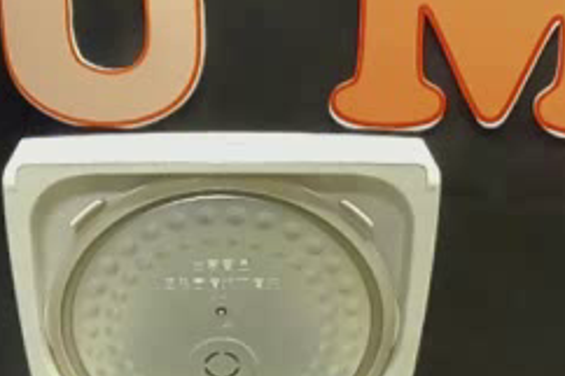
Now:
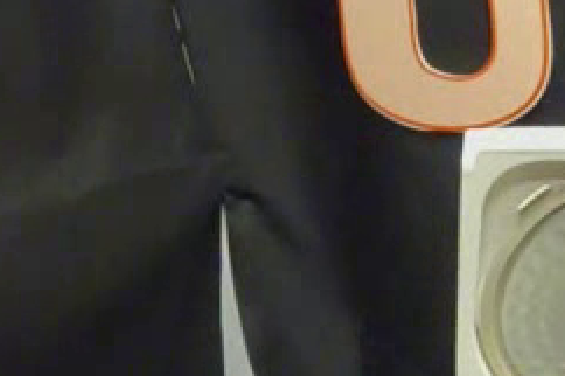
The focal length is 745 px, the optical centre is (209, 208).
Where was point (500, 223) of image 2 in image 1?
[55, 240]
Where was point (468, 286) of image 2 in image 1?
[30, 305]
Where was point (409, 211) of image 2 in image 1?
hidden
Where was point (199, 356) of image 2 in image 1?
out of view
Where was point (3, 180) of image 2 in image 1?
out of view
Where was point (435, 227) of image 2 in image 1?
hidden
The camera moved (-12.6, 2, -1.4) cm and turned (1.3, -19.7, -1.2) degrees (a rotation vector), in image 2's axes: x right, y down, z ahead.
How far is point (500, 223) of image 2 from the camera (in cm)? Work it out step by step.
Same point in image 1: (55, 240)
Lens distortion: too large to triangulate
Depth by eye ≈ 44.3 cm
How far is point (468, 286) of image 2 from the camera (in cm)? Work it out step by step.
Same point in image 1: (30, 305)
Lens distortion: too large to triangulate
Depth by eye ≈ 46.0 cm
